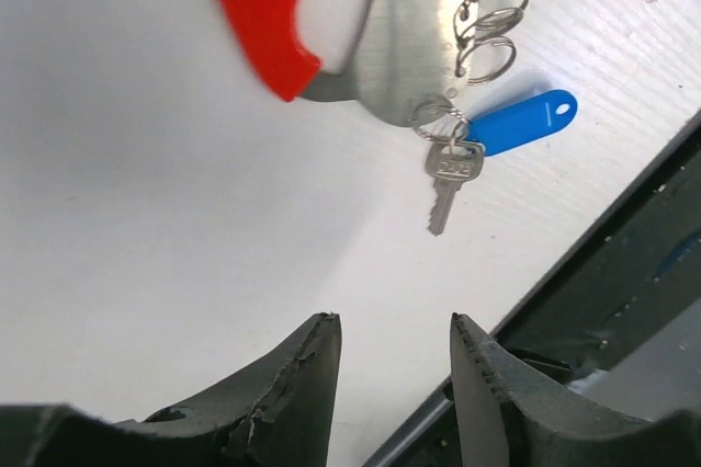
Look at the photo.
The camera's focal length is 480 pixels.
From end to end, how long is the blue tag (mm)? Format: JSON
=> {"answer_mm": 47}
Any idea how wide the blue tag is (mm)? Format: JSON
=> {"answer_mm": 18}
The silver key seen at <455, 167> — depth (mm)? Format: JSON
=> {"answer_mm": 220}
Tell me the distance between the silver key seen at <455, 167> and the blue tag seen at <539, 116>. (in mm) Format: JSON
=> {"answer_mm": 42}
